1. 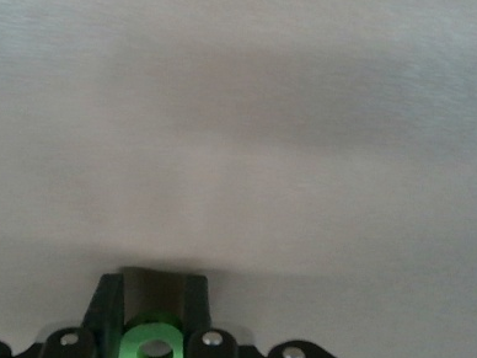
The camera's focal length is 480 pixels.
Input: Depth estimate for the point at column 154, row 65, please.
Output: approx. 14.6 centimetres
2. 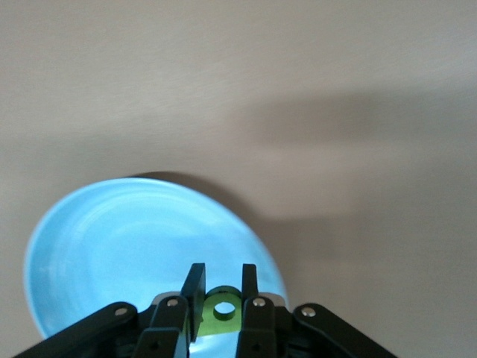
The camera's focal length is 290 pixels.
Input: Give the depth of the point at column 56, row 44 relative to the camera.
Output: approx. 20.0 centimetres
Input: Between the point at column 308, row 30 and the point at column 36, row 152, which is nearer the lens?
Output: the point at column 308, row 30
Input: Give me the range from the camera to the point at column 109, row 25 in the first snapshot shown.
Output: approx. 14.2 centimetres
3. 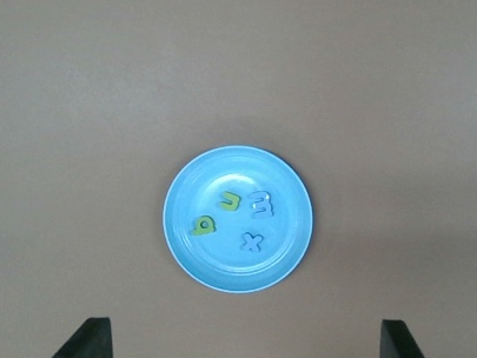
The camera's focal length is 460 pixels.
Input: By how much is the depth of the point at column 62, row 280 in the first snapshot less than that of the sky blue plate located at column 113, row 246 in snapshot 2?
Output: 6.5 centimetres
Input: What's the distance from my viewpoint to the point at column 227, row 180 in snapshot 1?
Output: approx. 15.6 centimetres
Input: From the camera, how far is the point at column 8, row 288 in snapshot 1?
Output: approx. 16.3 centimetres
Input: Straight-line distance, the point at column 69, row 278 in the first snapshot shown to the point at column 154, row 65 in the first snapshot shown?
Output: approx. 7.9 centimetres
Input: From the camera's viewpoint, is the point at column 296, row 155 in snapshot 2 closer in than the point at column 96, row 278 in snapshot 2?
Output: yes
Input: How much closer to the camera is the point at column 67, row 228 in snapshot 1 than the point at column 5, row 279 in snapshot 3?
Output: 52.3 centimetres
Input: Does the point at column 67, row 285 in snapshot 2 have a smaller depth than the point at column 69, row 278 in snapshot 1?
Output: no
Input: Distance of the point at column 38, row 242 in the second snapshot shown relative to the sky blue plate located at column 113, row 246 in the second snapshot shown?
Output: approx. 5.1 centimetres
